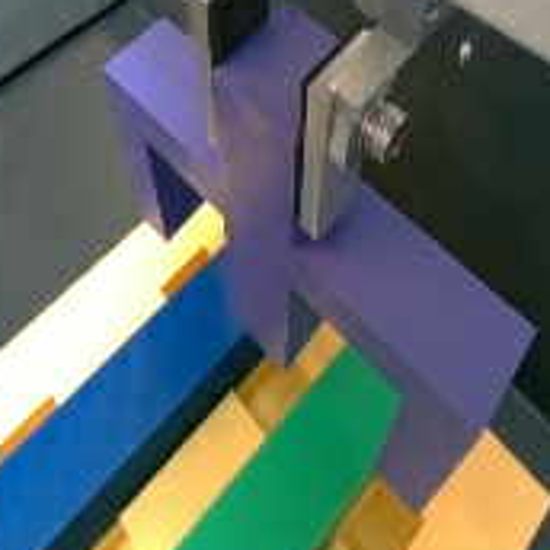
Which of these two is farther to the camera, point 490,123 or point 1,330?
point 1,330

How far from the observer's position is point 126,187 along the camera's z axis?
38.0 centimetres

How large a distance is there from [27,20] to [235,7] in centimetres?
38.4

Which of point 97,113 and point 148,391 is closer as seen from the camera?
point 148,391

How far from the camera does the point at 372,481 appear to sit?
225mm

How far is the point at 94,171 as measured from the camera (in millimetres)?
387

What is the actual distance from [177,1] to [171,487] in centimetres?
31.9

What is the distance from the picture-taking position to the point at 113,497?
0.718 ft

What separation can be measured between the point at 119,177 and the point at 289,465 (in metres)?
0.246

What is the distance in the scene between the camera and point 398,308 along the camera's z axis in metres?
0.147

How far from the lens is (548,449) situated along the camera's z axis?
0.297 metres

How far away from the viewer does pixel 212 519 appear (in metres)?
0.201

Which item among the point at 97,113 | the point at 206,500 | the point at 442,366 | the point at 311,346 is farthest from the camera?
the point at 97,113

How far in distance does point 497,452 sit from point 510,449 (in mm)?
65

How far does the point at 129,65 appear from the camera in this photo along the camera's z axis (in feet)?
0.625

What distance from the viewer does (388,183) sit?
33.9 cm

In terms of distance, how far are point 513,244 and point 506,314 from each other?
0.158 meters

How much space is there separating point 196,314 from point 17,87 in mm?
301

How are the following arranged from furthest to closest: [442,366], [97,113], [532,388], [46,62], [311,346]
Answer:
1. [46,62]
2. [97,113]
3. [532,388]
4. [311,346]
5. [442,366]

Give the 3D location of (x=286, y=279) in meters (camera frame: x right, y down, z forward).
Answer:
(0.004, 0.001, 0.169)

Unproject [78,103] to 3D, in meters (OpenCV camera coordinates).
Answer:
(-0.170, -0.111, 0.420)

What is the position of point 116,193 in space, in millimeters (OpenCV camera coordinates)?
(-122, -47, 378)

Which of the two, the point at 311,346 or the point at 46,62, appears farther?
the point at 46,62
